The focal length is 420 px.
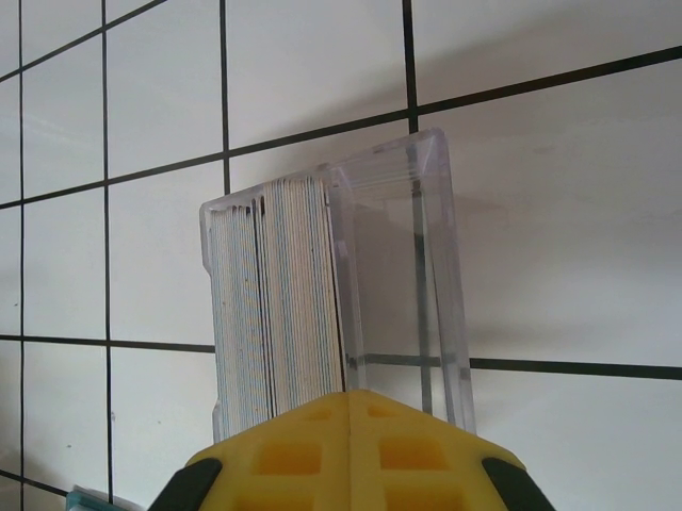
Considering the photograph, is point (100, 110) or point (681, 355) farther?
point (100, 110)

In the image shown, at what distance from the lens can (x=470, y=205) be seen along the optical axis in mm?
159

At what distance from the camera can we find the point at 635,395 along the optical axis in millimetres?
134

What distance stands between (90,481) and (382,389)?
0.703 ft

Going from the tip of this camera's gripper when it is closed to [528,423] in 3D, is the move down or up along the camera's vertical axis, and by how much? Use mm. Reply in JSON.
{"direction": "down", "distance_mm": 23}

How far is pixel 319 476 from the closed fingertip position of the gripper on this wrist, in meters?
0.034

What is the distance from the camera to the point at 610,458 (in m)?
0.136

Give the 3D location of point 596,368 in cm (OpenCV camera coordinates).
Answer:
(8.5, 3.6, 13.9)

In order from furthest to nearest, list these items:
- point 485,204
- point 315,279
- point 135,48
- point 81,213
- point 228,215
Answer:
point 81,213, point 135,48, point 485,204, point 228,215, point 315,279

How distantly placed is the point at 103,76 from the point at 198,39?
0.273 feet

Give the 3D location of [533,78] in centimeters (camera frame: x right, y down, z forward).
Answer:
(6.9, -6.5, 15.0)

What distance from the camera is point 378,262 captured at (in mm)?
174

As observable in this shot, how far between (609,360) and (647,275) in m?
0.030

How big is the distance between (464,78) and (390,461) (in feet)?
0.470

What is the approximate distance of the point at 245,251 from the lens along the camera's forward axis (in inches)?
5.05

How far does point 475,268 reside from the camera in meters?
0.158

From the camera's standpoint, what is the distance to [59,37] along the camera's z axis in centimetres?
29.0

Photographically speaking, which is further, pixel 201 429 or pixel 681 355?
pixel 201 429

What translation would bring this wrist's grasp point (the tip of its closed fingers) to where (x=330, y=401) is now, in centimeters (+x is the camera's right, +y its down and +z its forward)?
(-0.4, -0.6, -1.0)

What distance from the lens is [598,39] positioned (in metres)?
0.141

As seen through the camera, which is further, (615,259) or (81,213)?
(81,213)

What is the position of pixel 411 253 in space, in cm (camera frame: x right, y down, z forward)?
(2.8, -0.2, 16.9)

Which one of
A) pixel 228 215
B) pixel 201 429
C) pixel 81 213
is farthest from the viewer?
pixel 81 213

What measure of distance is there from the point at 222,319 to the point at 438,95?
0.118m

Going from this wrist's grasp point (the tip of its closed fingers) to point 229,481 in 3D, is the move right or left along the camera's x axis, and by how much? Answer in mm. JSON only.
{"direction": "left", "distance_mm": 18}

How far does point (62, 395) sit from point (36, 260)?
0.319ft

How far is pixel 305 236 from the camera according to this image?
115mm
